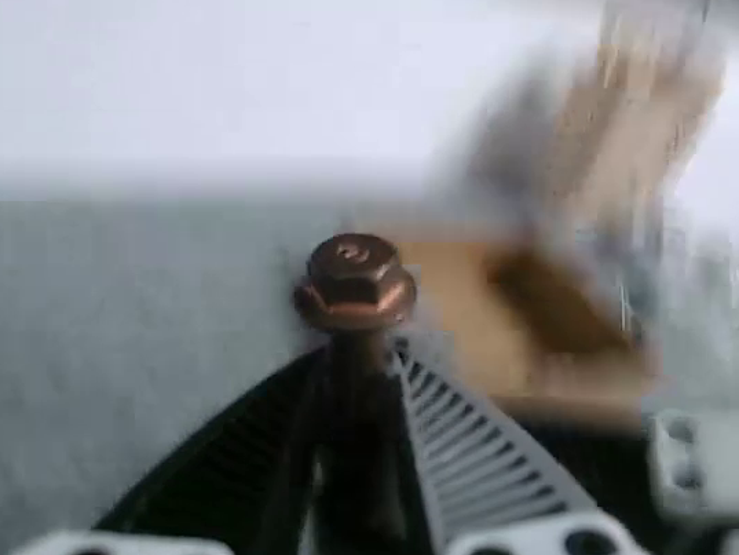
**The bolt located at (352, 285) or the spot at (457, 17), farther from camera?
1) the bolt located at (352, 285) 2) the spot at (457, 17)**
2

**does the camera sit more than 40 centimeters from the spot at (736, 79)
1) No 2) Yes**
2

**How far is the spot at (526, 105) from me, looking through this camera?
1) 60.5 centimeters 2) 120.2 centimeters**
1

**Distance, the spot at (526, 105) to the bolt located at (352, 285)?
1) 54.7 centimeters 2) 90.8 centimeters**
1

